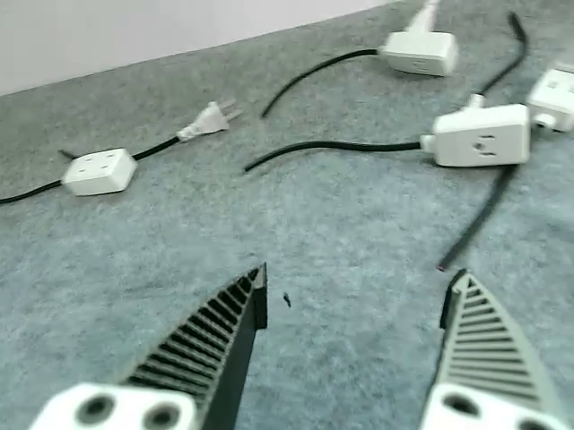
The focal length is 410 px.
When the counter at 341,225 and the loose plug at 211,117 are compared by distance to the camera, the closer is the counter.
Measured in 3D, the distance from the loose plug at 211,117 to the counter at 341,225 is 14.5 centimeters.
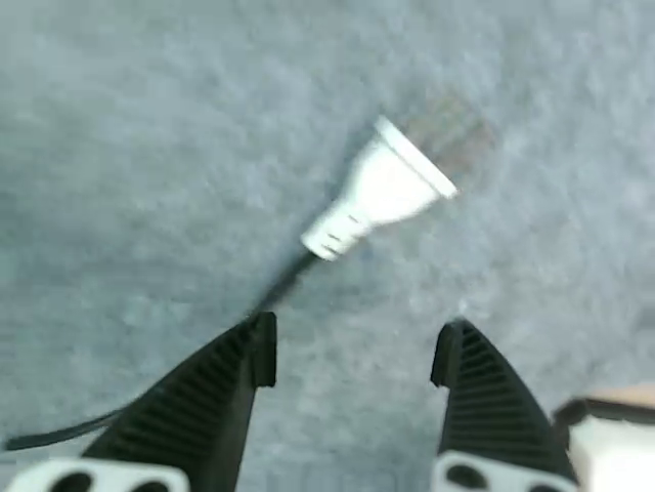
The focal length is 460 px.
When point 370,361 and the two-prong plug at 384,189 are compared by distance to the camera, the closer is the two-prong plug at 384,189.
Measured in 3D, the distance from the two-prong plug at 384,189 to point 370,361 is 6.9 centimeters.
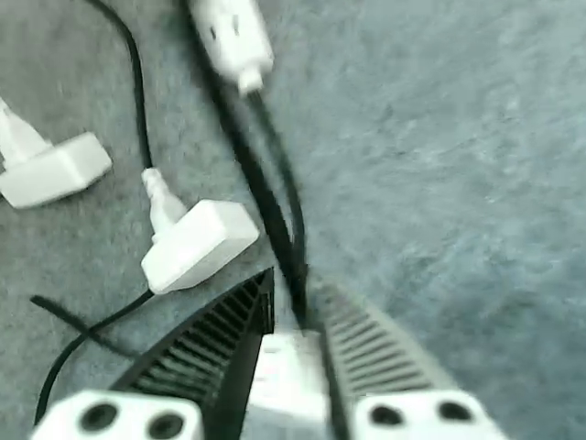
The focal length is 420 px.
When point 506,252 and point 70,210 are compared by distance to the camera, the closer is point 506,252.
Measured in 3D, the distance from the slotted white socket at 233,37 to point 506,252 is 13.4 centimeters.
